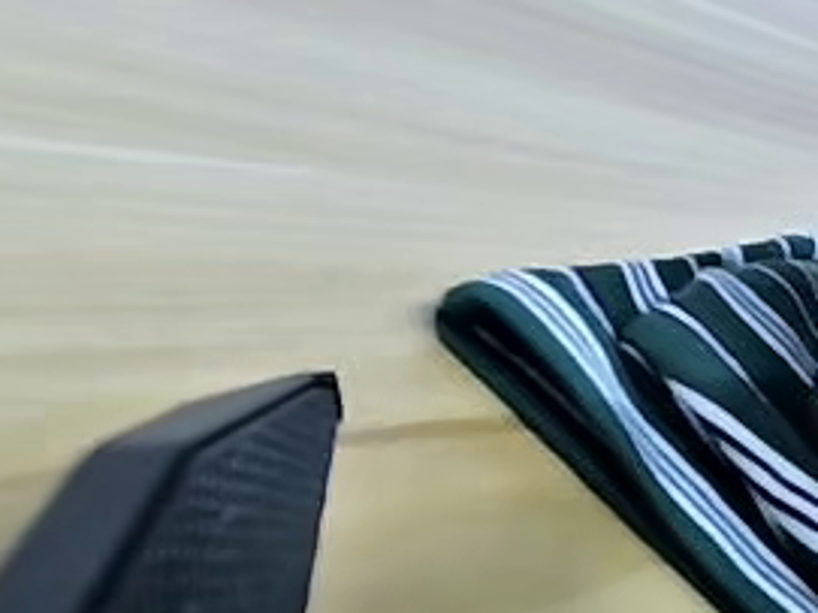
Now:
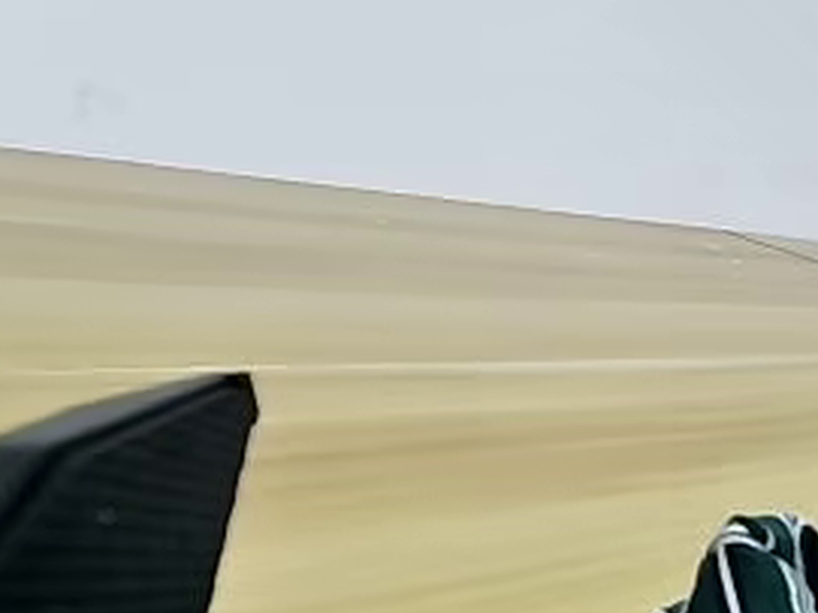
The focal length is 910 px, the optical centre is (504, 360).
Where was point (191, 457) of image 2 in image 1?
on the gripper
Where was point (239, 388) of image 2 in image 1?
on the gripper
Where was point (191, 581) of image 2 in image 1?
on the gripper
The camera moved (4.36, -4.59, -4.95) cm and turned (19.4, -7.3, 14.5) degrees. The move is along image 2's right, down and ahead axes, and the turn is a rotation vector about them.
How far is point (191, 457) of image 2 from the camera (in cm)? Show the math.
Same point in image 1: it moves with the camera, so can't triangulate
Depth ~ 8.2 cm
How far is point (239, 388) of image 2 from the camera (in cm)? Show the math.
Same point in image 1: it moves with the camera, so can't triangulate
Depth ~ 9.3 cm
